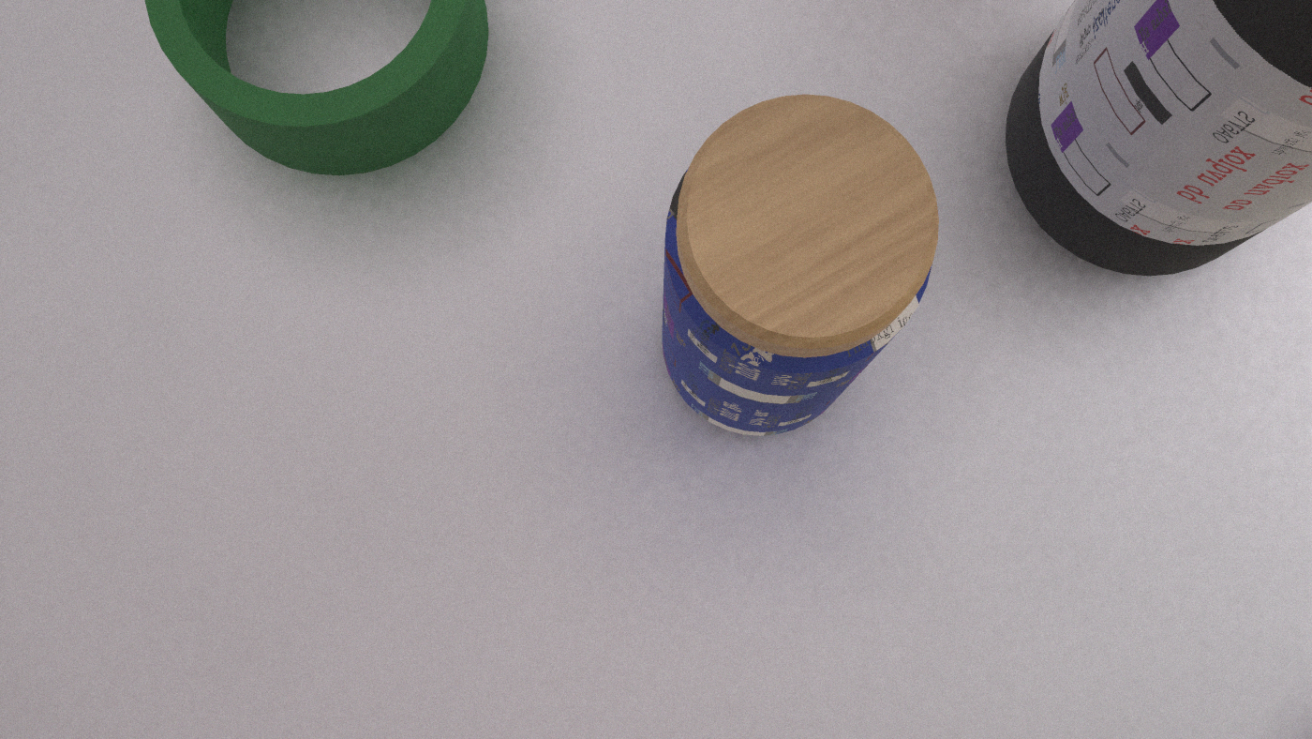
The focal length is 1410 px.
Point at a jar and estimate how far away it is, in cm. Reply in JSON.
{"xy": [792, 260], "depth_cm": 29.4}
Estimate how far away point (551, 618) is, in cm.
42.9
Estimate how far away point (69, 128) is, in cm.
45.4
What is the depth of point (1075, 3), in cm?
39.3
